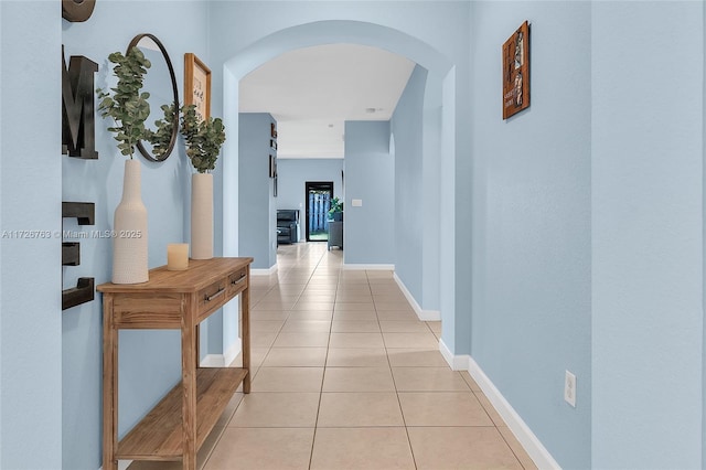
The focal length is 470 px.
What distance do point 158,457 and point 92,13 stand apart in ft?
5.19

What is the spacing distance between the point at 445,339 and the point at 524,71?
1.95 m

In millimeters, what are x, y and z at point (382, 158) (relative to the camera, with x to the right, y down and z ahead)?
(501, -1315, 8117)

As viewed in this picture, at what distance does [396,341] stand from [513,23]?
2430 millimetres

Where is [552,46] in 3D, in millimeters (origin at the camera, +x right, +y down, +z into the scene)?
(753, -711, 1789)

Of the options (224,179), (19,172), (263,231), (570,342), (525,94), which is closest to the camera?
(19,172)

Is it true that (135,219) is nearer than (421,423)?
Yes

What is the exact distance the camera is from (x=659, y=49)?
1.03 metres

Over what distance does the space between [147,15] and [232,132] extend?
116 centimetres

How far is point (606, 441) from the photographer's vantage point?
1237mm

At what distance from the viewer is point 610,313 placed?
1.21 m

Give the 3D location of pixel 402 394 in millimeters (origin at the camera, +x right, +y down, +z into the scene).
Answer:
(275, 892, 2648)

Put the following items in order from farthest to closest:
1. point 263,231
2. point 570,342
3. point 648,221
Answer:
point 263,231 → point 570,342 → point 648,221

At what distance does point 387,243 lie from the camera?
8.22 metres

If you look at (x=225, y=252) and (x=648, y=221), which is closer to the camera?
(x=648, y=221)

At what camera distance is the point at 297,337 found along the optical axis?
12.7ft

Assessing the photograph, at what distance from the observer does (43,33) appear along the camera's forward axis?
905 mm

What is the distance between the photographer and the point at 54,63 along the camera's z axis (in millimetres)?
948

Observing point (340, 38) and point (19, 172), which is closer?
point (19, 172)

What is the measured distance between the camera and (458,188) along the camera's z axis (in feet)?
9.75

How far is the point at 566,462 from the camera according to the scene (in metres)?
1.65

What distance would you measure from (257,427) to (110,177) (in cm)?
130

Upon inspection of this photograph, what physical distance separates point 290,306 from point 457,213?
267 centimetres
